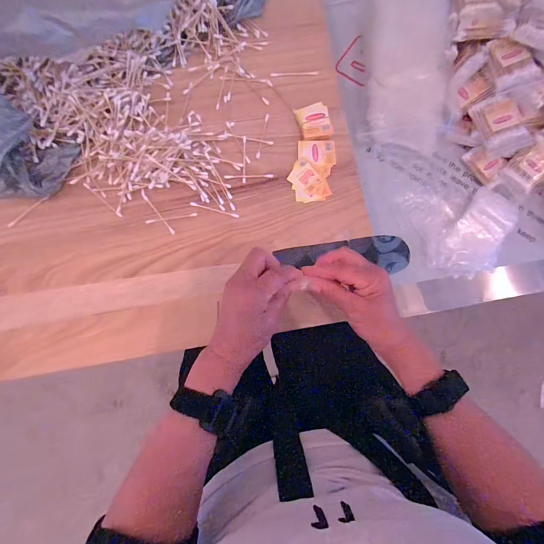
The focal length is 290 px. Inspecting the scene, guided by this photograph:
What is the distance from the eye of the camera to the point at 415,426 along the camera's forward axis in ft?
0.930

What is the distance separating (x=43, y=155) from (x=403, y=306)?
569 mm

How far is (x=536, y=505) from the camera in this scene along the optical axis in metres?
0.215

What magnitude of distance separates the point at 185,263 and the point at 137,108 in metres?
0.236

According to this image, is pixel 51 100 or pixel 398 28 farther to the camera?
pixel 398 28

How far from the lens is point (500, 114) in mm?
431

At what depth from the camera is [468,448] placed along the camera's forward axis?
0.828 ft

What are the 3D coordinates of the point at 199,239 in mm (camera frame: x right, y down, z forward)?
(-104, -47, 420)

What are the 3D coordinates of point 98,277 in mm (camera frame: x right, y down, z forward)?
(-238, 8, 407)

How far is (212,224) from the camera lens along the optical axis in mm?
420

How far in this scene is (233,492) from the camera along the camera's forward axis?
0.944 ft

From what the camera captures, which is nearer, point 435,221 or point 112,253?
point 112,253

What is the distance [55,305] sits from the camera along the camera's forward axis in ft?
1.307

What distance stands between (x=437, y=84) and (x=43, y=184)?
1.997 feet

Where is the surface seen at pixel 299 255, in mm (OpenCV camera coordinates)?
(39, -24, 409)

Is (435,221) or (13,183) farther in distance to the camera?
(435,221)

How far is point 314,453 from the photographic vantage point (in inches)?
11.52

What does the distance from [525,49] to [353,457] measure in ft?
1.967

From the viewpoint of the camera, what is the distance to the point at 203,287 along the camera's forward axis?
1.362ft

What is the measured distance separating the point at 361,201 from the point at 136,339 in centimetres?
37.4

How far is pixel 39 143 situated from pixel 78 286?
0.205 metres
